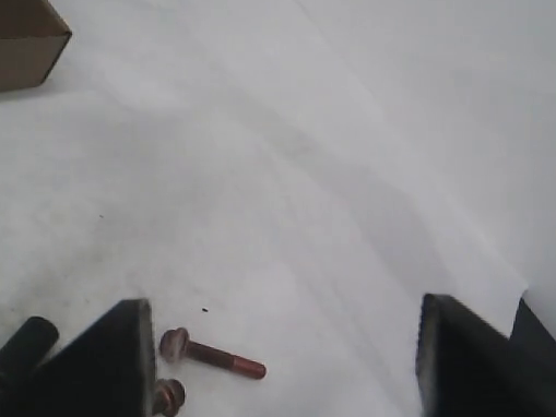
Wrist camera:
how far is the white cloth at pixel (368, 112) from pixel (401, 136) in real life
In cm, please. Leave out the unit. 5.5
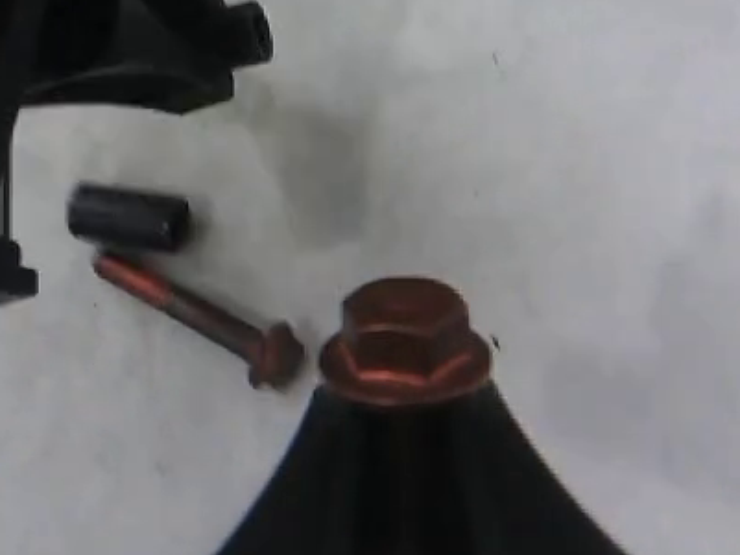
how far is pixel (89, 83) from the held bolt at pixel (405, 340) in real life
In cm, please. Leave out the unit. 12.7
